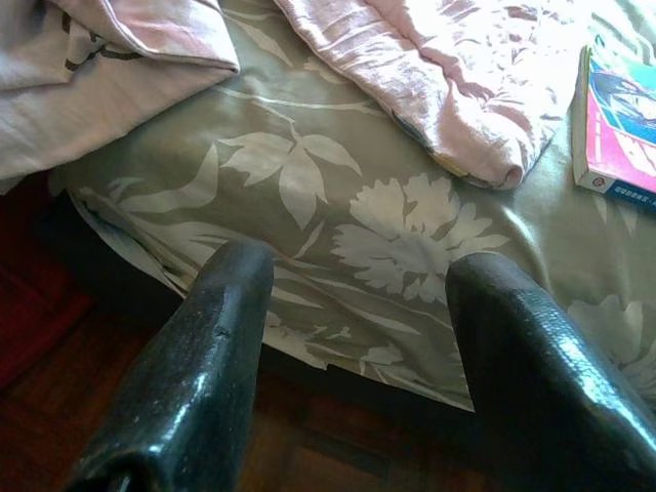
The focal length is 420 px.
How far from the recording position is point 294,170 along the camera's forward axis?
0.865 ft

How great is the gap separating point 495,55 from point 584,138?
8.5cm

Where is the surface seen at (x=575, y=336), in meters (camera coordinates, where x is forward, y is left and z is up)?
(0.064, -0.039, -0.014)

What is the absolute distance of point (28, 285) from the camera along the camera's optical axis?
471mm

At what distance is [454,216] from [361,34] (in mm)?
137

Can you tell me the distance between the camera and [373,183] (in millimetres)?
261

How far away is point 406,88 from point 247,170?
0.112 m

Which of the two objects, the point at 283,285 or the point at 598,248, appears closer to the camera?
the point at 598,248

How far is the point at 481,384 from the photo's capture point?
0.084 metres

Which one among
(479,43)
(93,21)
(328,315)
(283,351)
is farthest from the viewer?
(283,351)

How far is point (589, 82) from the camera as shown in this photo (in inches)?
11.57

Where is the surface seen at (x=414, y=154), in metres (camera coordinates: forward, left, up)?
(0.258, -0.054, 0.058)

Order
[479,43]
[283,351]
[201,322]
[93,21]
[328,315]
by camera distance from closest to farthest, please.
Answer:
[201,322] < [93,21] < [479,43] < [328,315] < [283,351]

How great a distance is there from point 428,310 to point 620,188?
0.144 metres

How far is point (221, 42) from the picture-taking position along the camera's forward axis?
10.22 inches

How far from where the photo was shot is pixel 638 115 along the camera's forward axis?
0.938ft

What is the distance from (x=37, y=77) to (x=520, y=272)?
28.4 centimetres

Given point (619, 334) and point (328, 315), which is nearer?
point (619, 334)

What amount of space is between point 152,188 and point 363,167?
14.9cm

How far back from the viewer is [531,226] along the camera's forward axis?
25.4 cm

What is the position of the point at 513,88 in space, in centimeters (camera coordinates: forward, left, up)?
(27.0, -12.3, 10.5)

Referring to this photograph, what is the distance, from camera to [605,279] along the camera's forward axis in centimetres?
25.4

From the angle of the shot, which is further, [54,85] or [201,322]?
[54,85]
